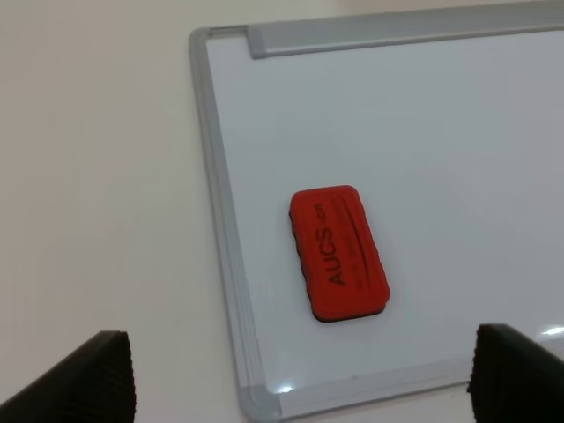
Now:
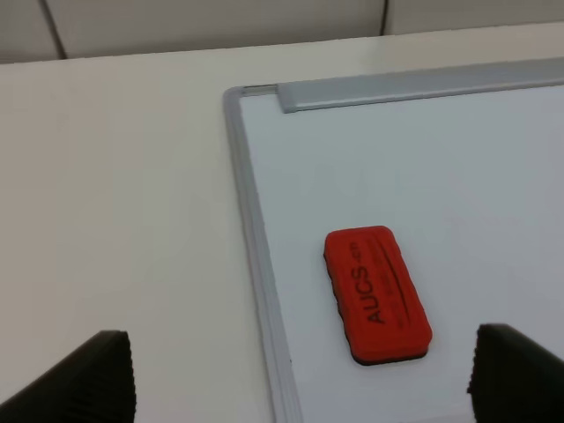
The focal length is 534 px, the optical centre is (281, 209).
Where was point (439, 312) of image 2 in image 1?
[397, 271]
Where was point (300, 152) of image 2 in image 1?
[268, 102]
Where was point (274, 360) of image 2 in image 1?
[239, 319]
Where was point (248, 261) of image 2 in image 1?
[215, 219]
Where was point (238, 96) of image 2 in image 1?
[205, 38]
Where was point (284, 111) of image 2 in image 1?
[253, 56]
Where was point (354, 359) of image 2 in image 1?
[315, 317]
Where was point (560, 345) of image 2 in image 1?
[508, 304]
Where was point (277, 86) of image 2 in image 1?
[246, 28]
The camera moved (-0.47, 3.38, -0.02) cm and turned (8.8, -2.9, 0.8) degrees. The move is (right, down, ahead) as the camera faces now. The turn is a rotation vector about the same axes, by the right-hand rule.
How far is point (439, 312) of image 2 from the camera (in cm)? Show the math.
Same point in image 1: (397, 271)
Lens distortion: small
Without the rotation = (397, 271) rotated by (-8.8, 2.9, -0.8) degrees = (431, 356)
Shift in y = 356 - 312 = 44 px
Pixels from centre = 356 - 209 = 147 px
Depth = (focal length * move down - pixels from centre * move ahead) / shift = (534 * 3.38 - 147 * (-0.02)) / 44 = (1804.92 - (-2.94)) / 44 = 1807.86 / 44 = 41.1 cm
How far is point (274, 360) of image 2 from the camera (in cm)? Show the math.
Same point in image 1: (239, 319)
Lens distortion: small
Without the rotation = (239, 319) rotated by (-8.8, 2.9, -0.8) degrees = (267, 408)
Shift in y = 408 - 360 = 48 px
Pixels from centre = 408 - 209 = 199 px
Depth = (focal length * move down - pixels from centre * move ahead) / shift = (534 * 3.38 - 199 * (-0.02)) / 48 = (1804.92 - (-3.98)) / 48 = 1808.9 / 48 = 37.7 cm
